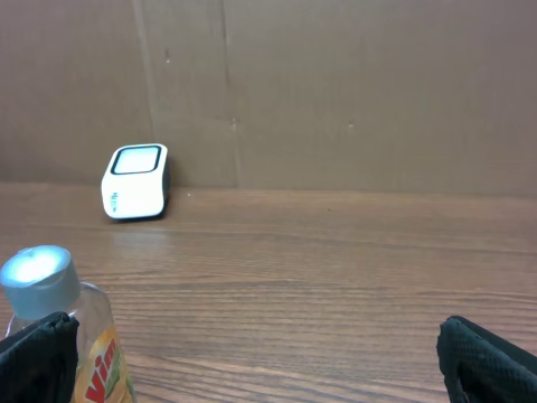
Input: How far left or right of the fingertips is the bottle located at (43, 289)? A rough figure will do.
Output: Left: 4 in.
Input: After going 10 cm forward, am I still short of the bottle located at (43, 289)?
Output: No.
